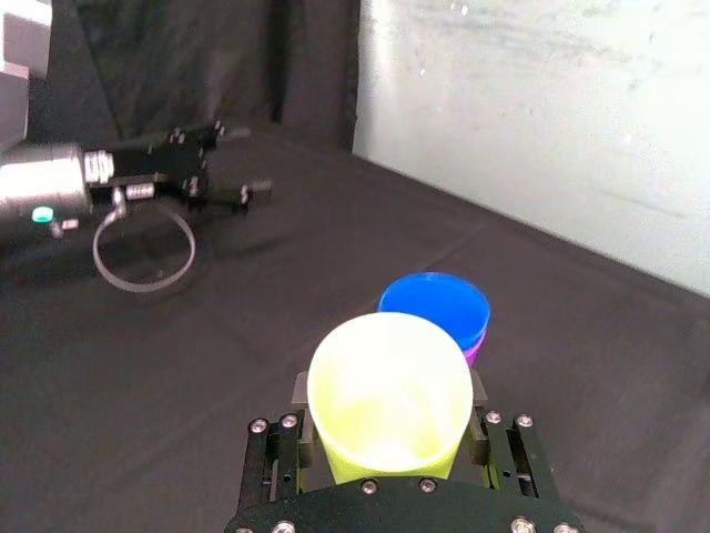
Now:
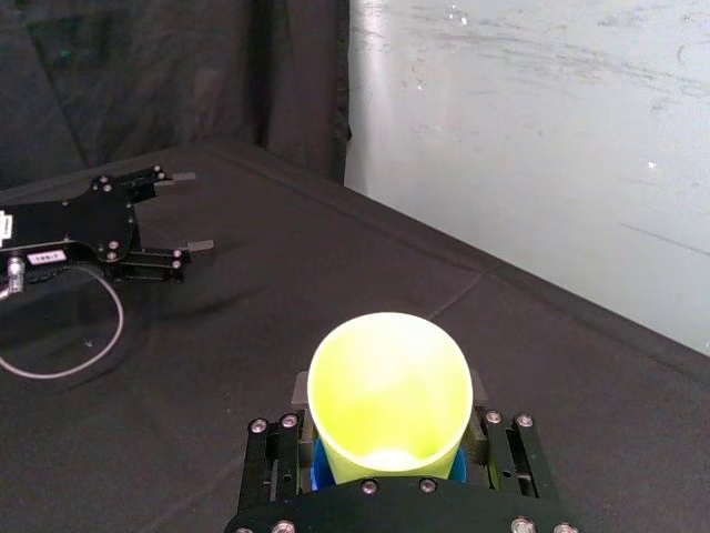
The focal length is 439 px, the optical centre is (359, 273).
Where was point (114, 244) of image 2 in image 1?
[195, 180]
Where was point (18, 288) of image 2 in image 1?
[122, 214]
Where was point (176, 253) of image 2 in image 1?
[243, 191]
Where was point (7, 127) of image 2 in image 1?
[55, 100]
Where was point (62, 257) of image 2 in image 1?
[151, 190]
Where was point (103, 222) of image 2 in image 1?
[182, 165]
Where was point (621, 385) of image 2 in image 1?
[598, 299]
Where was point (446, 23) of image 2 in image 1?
[448, 13]
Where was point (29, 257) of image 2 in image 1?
[127, 188]
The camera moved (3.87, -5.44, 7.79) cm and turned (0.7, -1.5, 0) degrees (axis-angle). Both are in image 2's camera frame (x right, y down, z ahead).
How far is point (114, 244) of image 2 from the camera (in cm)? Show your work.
Match in image 1: (195, 180)
Lens distortion: small
Corrected for the turn = (195, 180) rotated by (-0.7, 1.5, 0) degrees = (208, 186)
Disparity in x = 208 - 114 = 94 px
Pixels from centre = 208 - 359 = -151 px
Depth = (focal length * move right - pixels from centre * move ahead) / disparity = (439 * 3.87 - (-151) * 7.79) / 94 = (1698.93 - (-1176.29)) / 94 = 2875.22 / 94 = 30.6 cm
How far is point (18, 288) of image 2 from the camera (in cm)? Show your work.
Match in image 1: (122, 214)
Lens distortion: small
Corrected for the turn = (122, 214) rotated by (-0.7, 1.5, 0) degrees = (137, 220)
Disparity in x = 137 - 18 = 119 px
Pixels from centre = 137 - 359 = -222 px
Depth = (focal length * move right - pixels from centre * move ahead) / disparity = (439 * 3.87 - (-222) * 7.79) / 119 = (1698.93 - (-1729.38)) / 119 = 3428.31 / 119 = 28.8 cm
